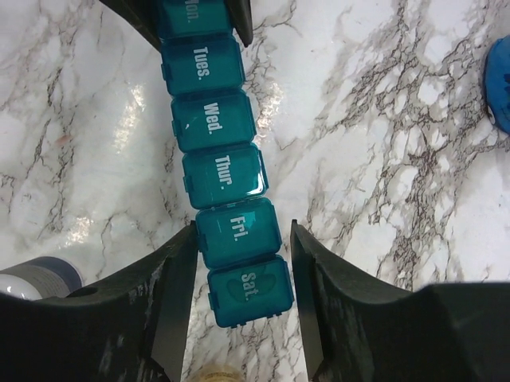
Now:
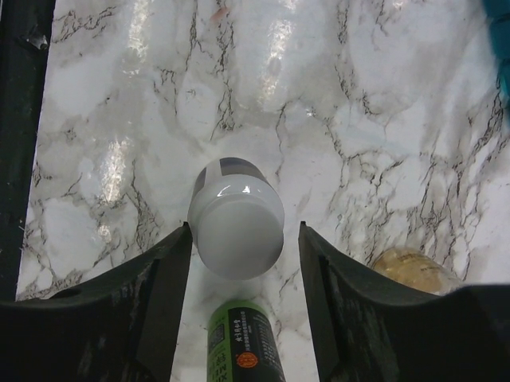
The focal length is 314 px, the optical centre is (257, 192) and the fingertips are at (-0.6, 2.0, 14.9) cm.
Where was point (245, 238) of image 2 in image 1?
out of view
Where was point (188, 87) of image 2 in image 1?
[25, 191]
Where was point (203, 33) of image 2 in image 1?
[47, 151]
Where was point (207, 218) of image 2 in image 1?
out of view
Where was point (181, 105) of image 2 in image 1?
[15, 206]
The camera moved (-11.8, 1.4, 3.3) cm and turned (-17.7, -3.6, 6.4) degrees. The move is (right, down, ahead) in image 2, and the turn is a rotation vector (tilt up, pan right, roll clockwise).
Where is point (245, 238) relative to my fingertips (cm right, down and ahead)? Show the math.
Same point in image 1: out of view, so can't triangulate
Depth: about 13.7 cm
Right of the camera = (x - centre x) * depth / focal length = (245 - 257) * 13.7 / 314 = -0.5 cm
Down from the camera = (y - centre y) * depth / focal length = (238 - 192) * 13.7 / 314 = 2.0 cm
From the fingertips = (right, down, depth) - fingertips = (-0.5, 2.0, 13.7) - (-0.6, 2.0, 14.9) = (0.1, 0.0, -1.2) cm
Would the fingertips close on that exact spot? yes
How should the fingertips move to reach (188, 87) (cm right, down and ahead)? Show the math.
Same point in image 1: (25, 191)
Lens distortion: small
Corrected for the turn = (25, 191) rotated by (17.7, 3.6, -6.4) degrees = (42, 119)
Disparity in x = 42 - 188 = -146 px
Pixels from centre = 42 - 257 = -215 px
Depth = (focal length * move right - pixels from centre * move ahead) / disparity = (314 * (-11.8) - (-215) * 3.3) / (-146) = (-3705.2 - (-709.5)) / (-146) = -2995.7 / (-146) = 20.5 cm
Right of the camera = (x - centre x) * depth / focal length = (188 - 257) * 20.5 / 314 = -4.5 cm
Down from the camera = (y - centre y) * depth / focal length = (87 - 192) * 20.5 / 314 = -6.9 cm
From the fingertips = (right, down, depth) - fingertips = (-4.5, -6.9, 20.5) - (-0.6, 2.0, 14.9) = (-3.9, -8.9, 5.6) cm
Would the fingertips close on that exact spot? no
